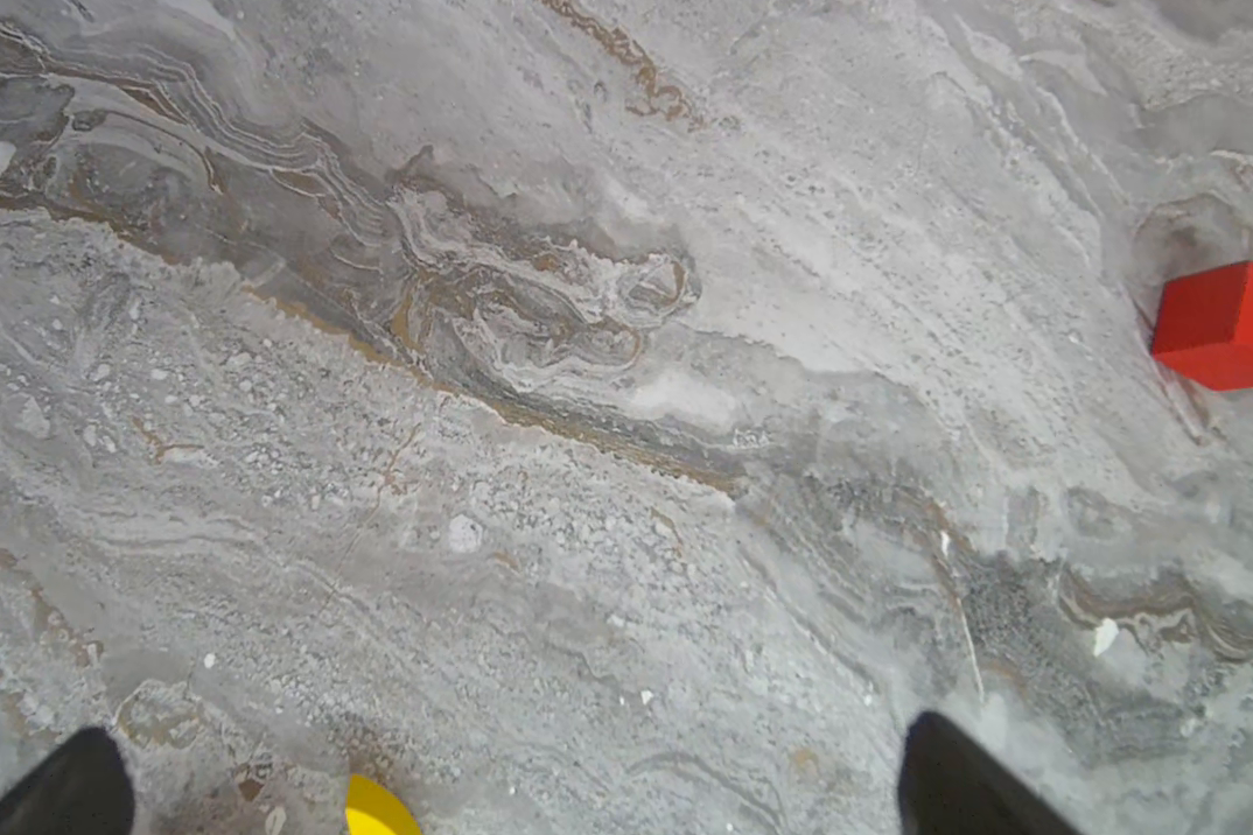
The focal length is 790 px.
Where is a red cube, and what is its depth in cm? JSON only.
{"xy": [1236, 327], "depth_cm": 25.4}
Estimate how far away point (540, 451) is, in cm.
23.9
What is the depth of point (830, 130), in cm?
27.8
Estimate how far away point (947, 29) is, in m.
0.294
